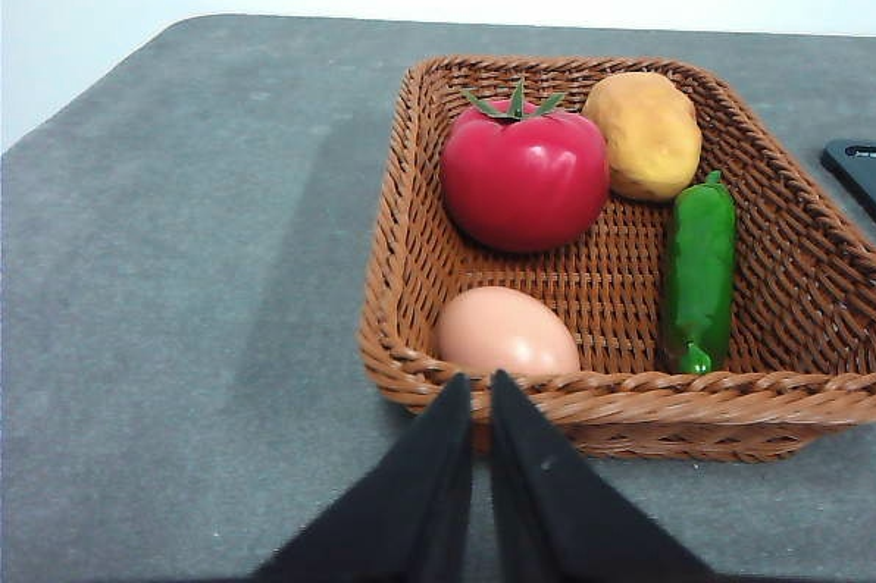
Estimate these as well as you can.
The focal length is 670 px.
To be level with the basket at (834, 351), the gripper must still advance 0.115 m.
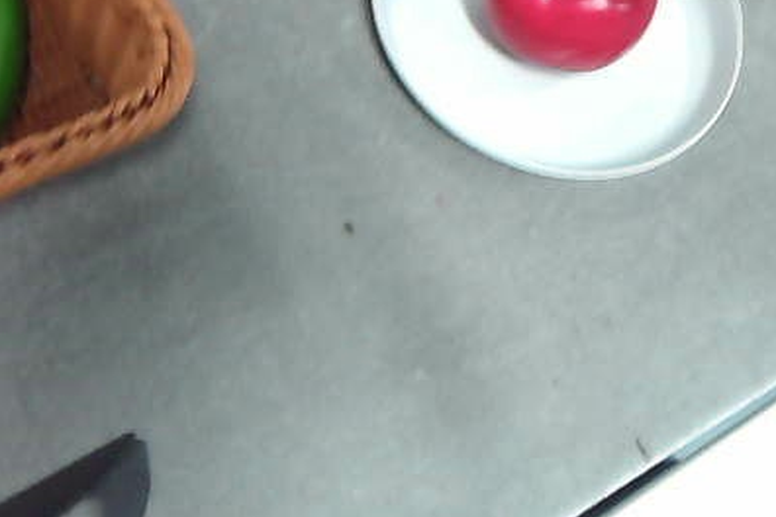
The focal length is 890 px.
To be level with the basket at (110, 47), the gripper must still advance 0.255 m.
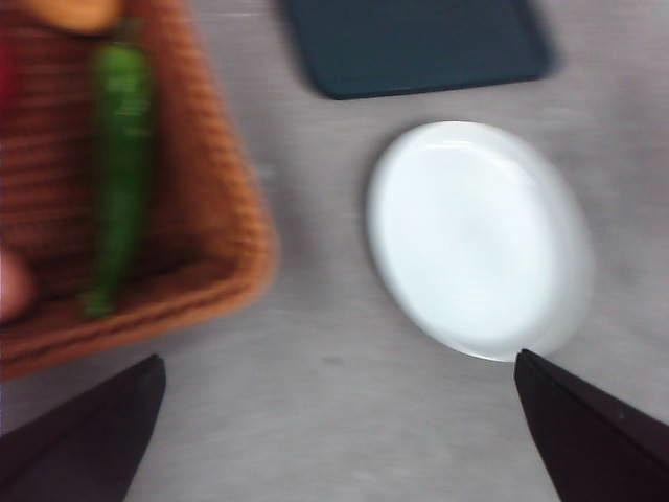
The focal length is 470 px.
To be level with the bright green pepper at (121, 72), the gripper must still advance 0.181 m.
